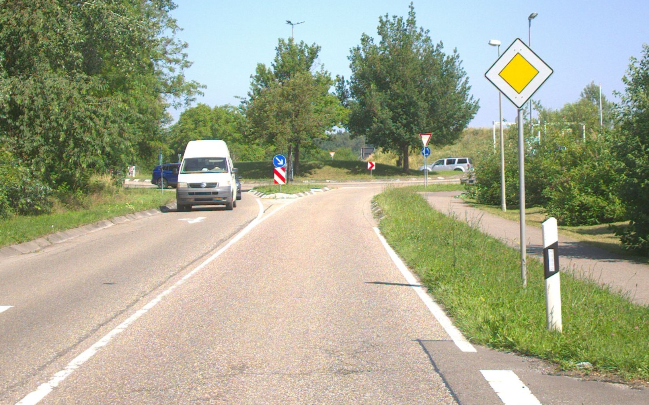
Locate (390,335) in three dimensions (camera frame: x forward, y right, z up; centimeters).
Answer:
(1181, 57, -114)

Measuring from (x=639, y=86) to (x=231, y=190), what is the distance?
74.9 ft

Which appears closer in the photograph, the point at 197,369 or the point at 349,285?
the point at 197,369

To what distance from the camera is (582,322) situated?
36.7 ft

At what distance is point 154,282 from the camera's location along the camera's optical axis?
56.1 feet

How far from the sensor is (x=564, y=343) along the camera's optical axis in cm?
1072

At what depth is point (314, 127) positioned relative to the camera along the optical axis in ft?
249

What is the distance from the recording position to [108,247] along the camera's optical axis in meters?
24.1

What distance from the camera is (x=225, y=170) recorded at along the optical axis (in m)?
46.2

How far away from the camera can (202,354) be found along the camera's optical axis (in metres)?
10.8

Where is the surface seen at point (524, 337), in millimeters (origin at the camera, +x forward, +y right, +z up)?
(11013, 1611, -1080)

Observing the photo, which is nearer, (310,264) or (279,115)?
(310,264)

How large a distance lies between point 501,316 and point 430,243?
32.9 ft

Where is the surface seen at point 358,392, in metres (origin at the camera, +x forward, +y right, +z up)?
(9.00, 0.23, -1.25)

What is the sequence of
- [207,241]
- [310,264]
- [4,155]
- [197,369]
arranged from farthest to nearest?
[4,155] > [207,241] > [310,264] > [197,369]

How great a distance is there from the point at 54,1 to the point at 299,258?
814 inches

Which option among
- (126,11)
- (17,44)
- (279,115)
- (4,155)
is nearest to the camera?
(4,155)

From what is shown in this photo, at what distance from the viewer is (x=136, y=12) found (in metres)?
44.1

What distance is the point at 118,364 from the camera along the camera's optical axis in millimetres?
10223

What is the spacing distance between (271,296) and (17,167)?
666 inches

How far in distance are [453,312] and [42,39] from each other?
2683 cm

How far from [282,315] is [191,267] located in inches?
242

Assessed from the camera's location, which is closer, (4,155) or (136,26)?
(4,155)
